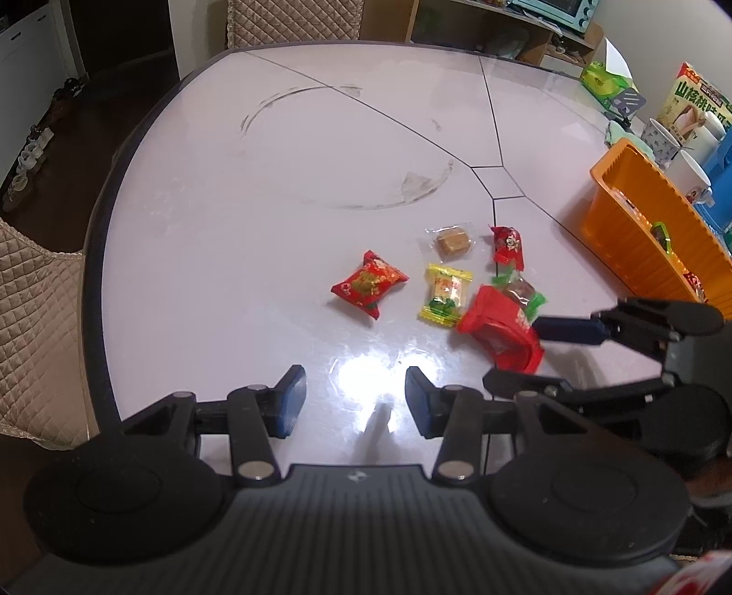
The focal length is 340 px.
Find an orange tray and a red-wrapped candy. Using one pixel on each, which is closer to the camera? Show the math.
Orange tray: at (626, 246), depth ~ 25.0 cm
Red-wrapped candy: at (367, 286), depth ~ 20.9 cm
Depths: 20.9 < 25.0
Closer to the camera: red-wrapped candy
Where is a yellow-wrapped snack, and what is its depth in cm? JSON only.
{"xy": [448, 294], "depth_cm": 22.1}
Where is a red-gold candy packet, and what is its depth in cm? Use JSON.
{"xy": [494, 319], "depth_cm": 20.2}
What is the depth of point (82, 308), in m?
0.195
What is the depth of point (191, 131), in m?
0.301
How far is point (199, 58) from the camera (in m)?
1.001
